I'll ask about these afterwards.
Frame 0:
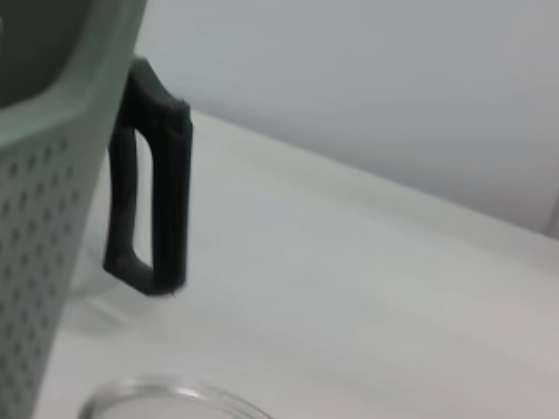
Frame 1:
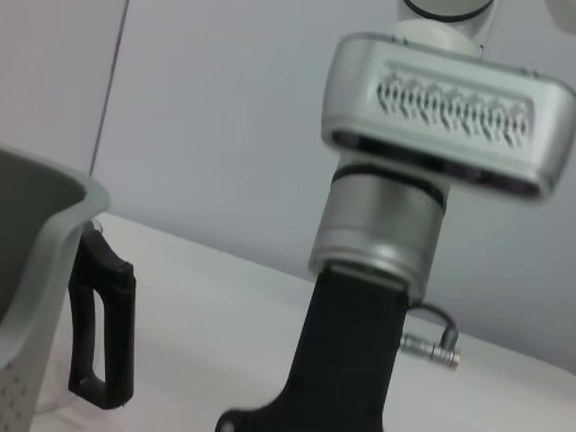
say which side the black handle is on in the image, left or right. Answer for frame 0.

Left.

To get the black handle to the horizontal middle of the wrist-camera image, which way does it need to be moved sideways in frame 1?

Right.

